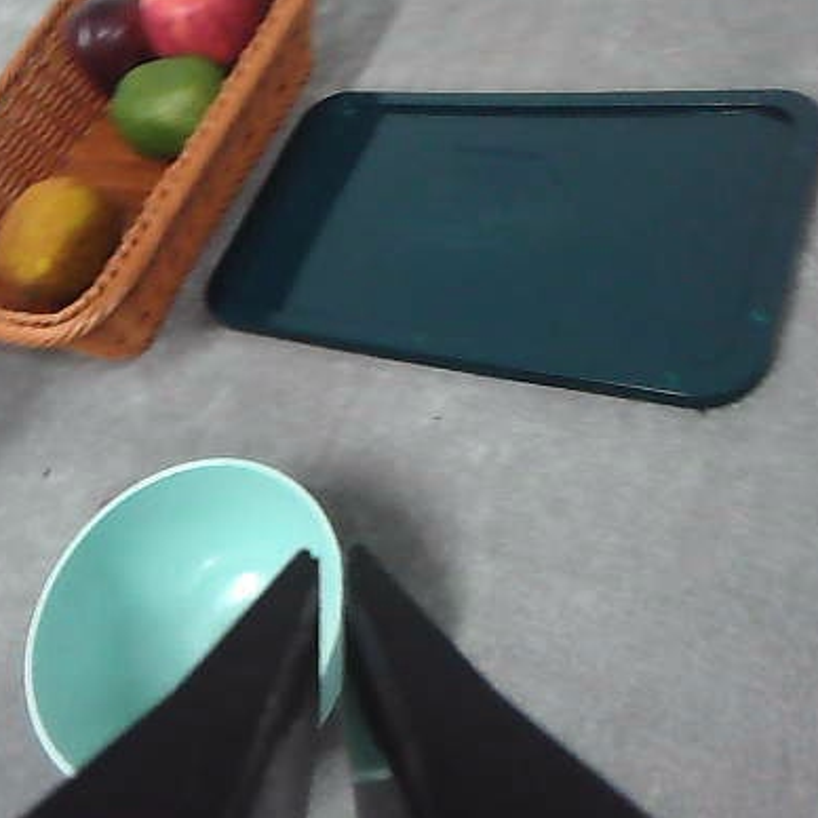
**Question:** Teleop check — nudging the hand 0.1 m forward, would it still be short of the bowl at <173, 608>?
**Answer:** yes

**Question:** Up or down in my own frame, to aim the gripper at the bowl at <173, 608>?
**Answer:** down

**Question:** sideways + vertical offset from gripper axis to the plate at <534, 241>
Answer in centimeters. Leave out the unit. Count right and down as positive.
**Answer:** (9.3, 3.6)

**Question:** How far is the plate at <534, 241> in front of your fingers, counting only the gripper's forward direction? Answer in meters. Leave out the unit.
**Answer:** 0.312

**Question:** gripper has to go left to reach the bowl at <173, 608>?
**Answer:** yes

